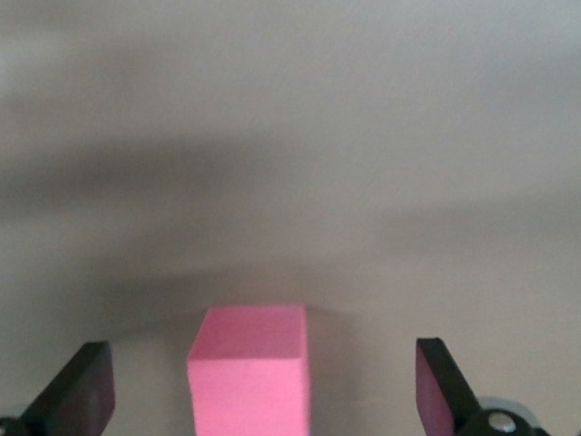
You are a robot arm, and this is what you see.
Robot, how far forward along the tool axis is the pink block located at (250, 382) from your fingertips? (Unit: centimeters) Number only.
7.3

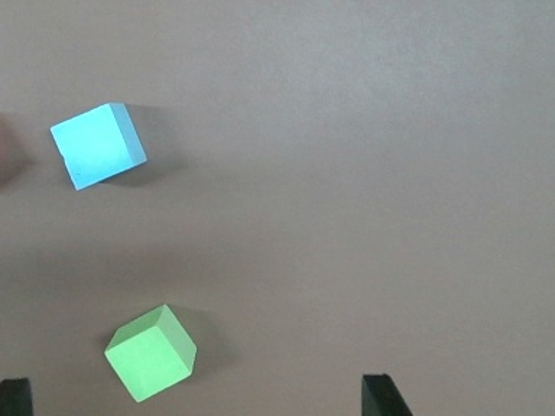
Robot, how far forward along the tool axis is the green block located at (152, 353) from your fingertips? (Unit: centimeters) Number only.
33.9

